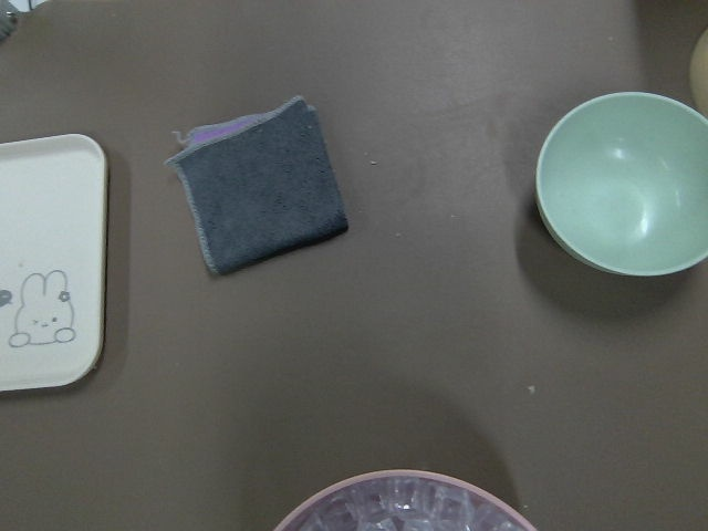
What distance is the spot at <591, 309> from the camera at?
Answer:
15.3 in
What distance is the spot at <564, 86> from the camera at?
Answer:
16.9 in
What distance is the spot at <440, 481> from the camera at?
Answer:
11.3 in
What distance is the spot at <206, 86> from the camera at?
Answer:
18.4 in
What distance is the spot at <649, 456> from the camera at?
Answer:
14.3 in
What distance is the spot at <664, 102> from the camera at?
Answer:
14.2 in
